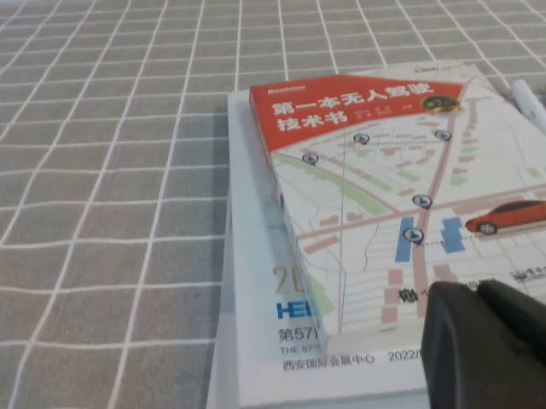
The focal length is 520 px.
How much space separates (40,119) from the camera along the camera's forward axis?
45.5 cm

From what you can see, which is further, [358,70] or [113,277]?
[358,70]

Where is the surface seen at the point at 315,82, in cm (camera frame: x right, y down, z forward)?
(3.7, -10.0, 40.2)

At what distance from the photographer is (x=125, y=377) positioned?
25.3 cm

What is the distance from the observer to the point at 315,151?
332 millimetres

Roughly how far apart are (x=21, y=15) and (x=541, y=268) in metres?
0.670

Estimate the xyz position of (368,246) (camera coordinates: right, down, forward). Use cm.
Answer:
(5.1, 1.8, 26.4)

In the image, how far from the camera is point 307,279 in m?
0.255

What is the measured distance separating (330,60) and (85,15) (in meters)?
0.334

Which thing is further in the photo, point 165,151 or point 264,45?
point 264,45

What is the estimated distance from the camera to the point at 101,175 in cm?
38.5

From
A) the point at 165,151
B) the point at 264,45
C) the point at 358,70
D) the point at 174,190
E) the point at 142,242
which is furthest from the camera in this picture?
the point at 264,45

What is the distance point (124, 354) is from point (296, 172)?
0.467 ft

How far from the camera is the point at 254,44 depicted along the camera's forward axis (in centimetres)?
55.4

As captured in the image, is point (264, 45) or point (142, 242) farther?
point (264, 45)

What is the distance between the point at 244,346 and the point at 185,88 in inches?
12.18

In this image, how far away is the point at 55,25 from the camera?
630 mm

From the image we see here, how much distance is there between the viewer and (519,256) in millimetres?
251

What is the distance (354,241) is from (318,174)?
0.201ft

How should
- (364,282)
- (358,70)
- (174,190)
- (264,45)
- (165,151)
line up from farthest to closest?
(264,45), (358,70), (165,151), (174,190), (364,282)

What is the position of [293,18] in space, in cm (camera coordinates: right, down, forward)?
(3.0, -22.5, 60.5)

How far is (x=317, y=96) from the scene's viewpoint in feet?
1.260

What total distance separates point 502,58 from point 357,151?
0.261m
